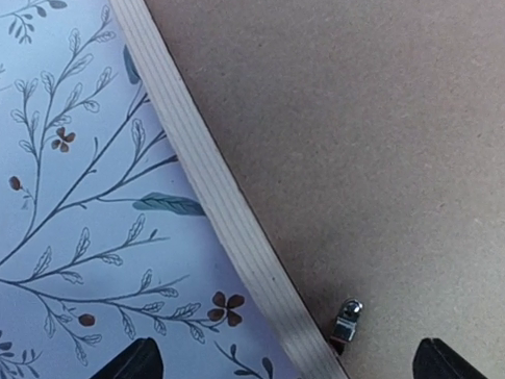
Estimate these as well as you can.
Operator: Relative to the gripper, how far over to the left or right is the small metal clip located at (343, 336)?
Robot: Close to 2.1 centimetres to the right.
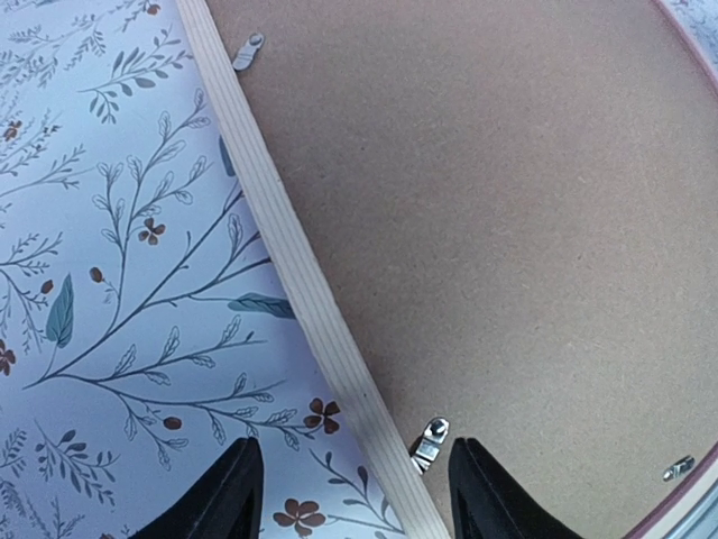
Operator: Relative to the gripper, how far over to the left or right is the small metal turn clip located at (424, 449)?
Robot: Close to 2.6 centimetres to the right.
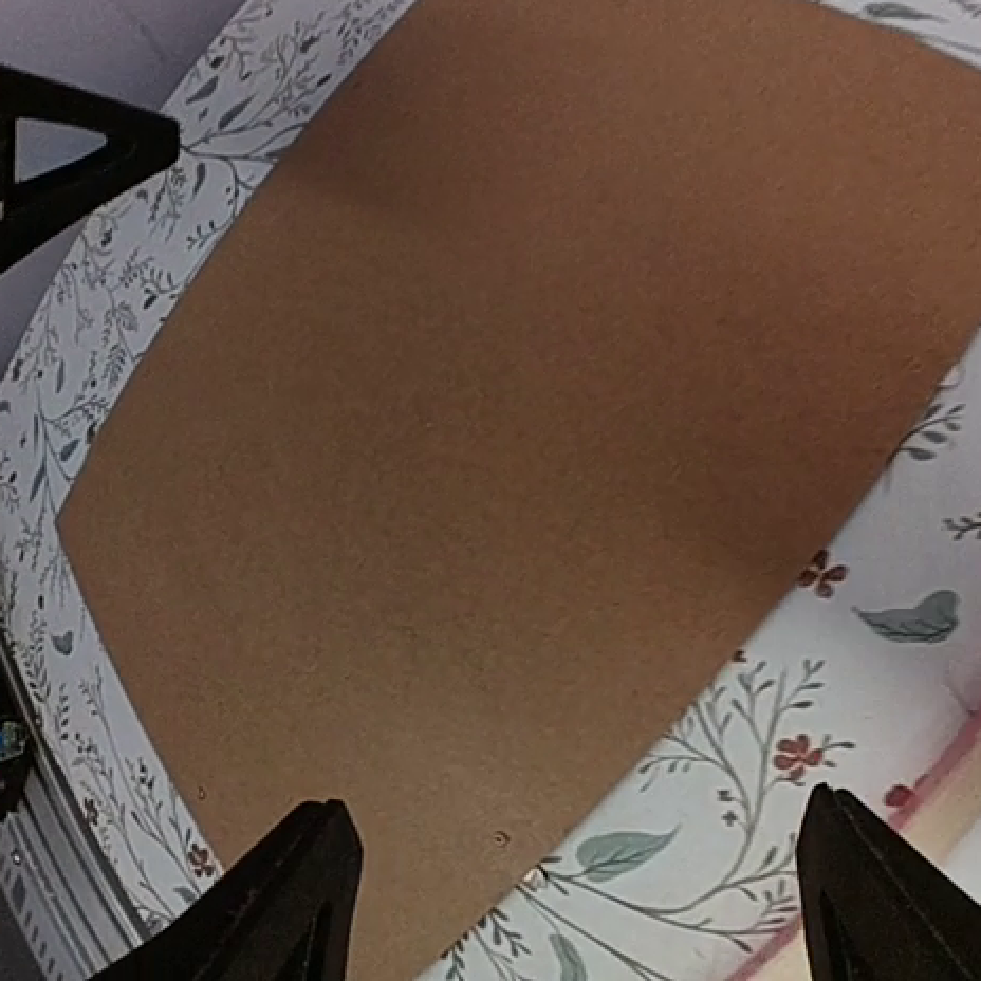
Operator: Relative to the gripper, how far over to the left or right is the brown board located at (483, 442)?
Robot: Close to 2.7 centimetres to the left.
